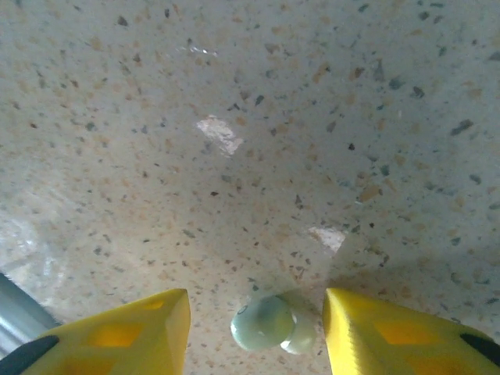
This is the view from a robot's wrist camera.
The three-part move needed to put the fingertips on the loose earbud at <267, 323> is 0.4 centimeters to the right, 0.8 centimeters down and 0.1 centimeters back.
